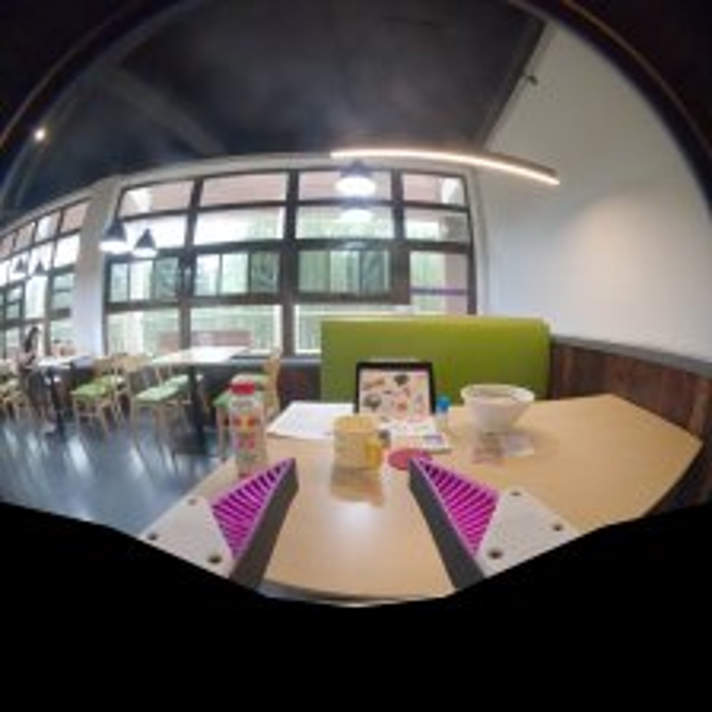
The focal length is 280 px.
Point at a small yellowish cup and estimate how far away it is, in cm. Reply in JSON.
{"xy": [360, 443], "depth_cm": 46.1}
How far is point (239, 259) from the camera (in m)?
2.85
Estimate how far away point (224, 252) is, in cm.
280.7
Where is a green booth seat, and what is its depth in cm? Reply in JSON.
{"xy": [437, 348], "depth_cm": 132.5}
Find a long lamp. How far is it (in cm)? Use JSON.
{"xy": [446, 157], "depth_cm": 93.4}
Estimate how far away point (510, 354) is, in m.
1.29
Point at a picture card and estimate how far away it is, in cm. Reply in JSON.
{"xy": [395, 392], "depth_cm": 80.6}
